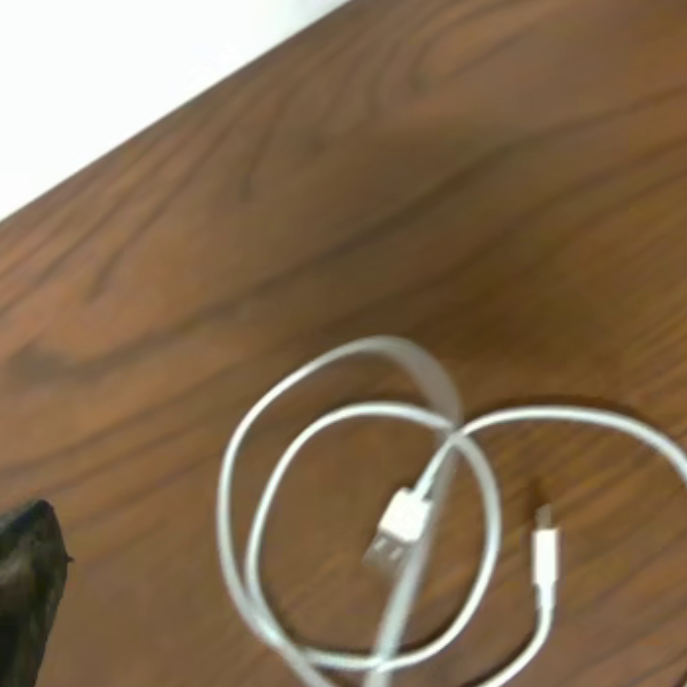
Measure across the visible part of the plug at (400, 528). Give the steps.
Real size ≈ 2.7 cm
Opposite edges: (381, 568), (417, 496)
Size in the image = √((417 - 381)² + (568 - 496)²) = 80 px
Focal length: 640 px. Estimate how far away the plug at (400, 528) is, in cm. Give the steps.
Depth = focal length × real size / size in the image = 640 × 2.7 / 80 = 21.6 cm
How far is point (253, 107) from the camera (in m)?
0.285
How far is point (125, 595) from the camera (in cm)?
22.9
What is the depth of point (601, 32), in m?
0.264
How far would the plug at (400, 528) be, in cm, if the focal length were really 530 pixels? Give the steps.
Depth = focal length × real size / size in the image = 530 × 2.7 / 80 = 17.9 cm
